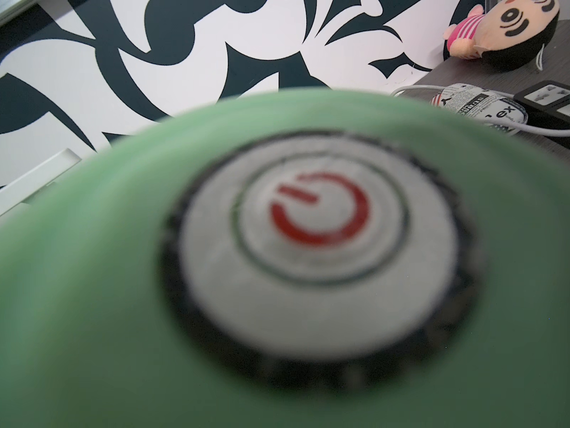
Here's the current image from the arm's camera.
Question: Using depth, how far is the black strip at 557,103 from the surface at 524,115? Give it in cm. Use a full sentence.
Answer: The direct distance between the black strip at 557,103 and the surface at 524,115 works out to 3.3 centimeters.

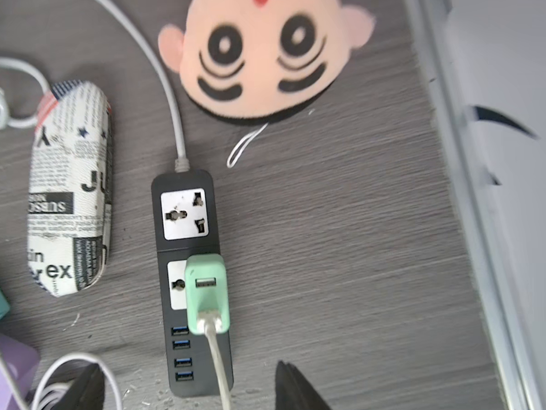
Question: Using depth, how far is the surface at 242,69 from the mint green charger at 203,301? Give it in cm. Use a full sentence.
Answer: The direct distance between the surface at 242,69 and the mint green charger at 203,301 works out to 13.6 centimeters.

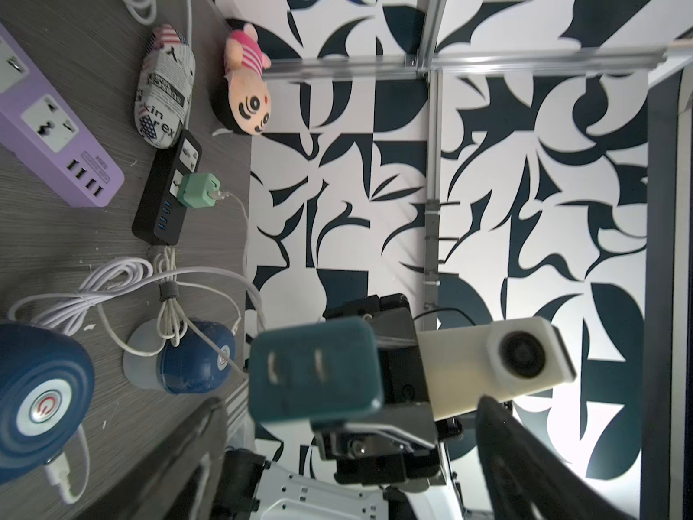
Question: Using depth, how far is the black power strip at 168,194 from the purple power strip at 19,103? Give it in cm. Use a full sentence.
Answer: The direct distance between the black power strip at 168,194 and the purple power strip at 19,103 works out to 17.0 centimeters.

